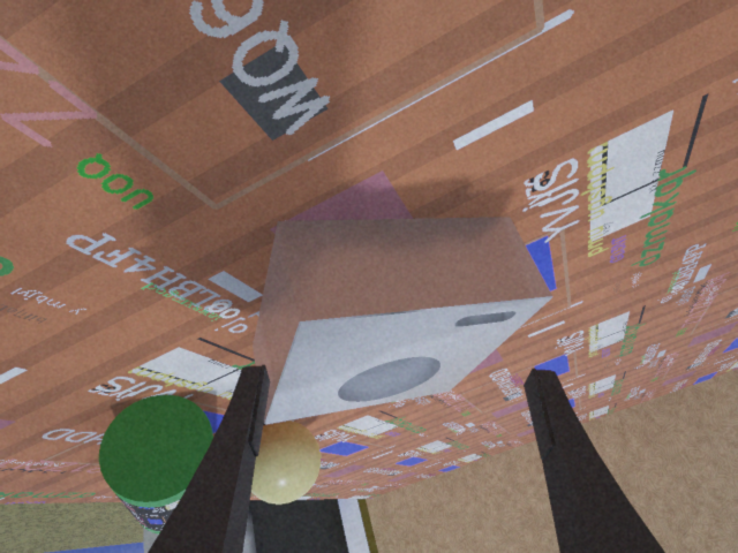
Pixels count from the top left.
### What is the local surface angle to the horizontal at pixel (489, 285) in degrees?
Roughly 90 degrees.

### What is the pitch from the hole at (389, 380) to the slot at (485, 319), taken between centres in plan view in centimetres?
Roughly 5.7 cm.

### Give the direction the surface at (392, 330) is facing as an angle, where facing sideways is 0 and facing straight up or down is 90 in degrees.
Roughly 90 degrees.

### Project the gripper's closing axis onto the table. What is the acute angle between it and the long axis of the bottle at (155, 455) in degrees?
Roughly 76 degrees.

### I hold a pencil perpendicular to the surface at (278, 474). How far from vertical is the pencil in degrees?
Roughly 62 degrees.

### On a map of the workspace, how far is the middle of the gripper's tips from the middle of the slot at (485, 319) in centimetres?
Roughly 5.8 cm.

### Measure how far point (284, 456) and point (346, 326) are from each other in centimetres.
Roughly 20.1 cm.

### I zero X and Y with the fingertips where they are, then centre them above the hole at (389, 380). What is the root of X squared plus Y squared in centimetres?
Roughly 8.0 cm.

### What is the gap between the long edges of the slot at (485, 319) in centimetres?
Roughly 0.8 cm.

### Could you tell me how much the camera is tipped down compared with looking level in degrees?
Roughly 30 degrees.

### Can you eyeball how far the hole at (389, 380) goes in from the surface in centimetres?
Roughly 1.4 cm.

